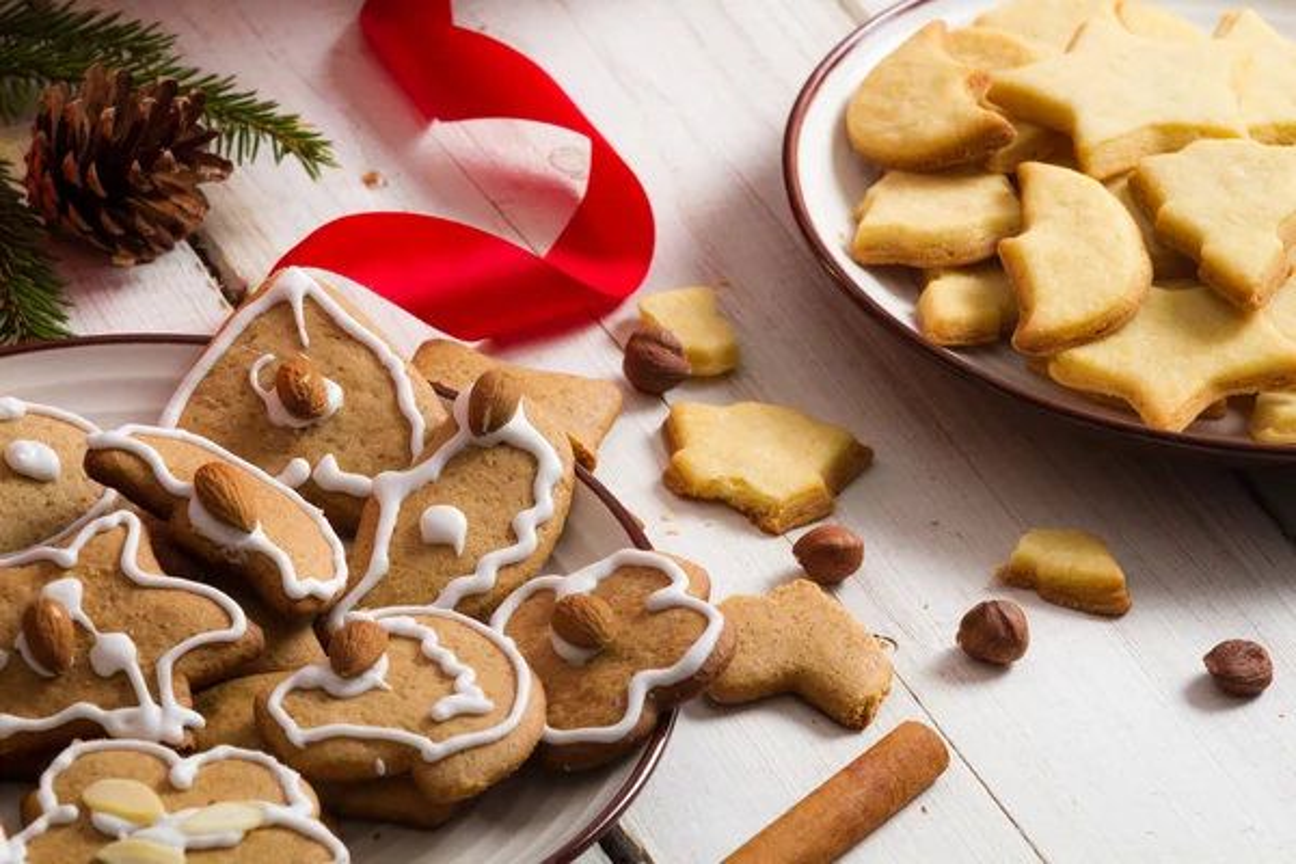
**Before I do anything, I need to know how wide the crescent moon cookie @ <409, 707> is. [metres] Number only.**
0.039

**The pine cone @ <122, 165>: how wide? [metres] Number only.**
0.050

**Next: overall length of the crescent moon cookie @ <409, 707>. [metres] Number only.**
0.060

**I'd like the real length of the star-shaped cookie @ <1128, 96>, please. [metres] Number only.**
0.065

